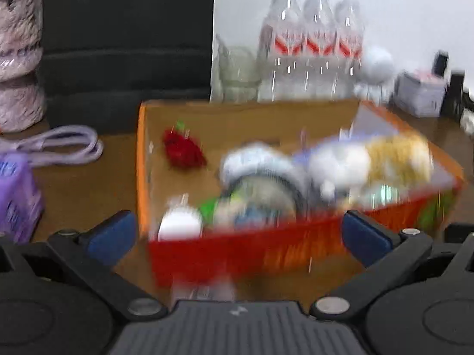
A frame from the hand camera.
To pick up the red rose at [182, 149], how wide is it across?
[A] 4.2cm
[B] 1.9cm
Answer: A
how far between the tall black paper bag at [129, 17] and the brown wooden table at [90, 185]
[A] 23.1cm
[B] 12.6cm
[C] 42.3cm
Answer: A
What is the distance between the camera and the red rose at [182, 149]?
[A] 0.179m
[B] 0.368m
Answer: B
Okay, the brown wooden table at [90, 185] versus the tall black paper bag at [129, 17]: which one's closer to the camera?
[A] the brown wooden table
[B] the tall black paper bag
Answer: A
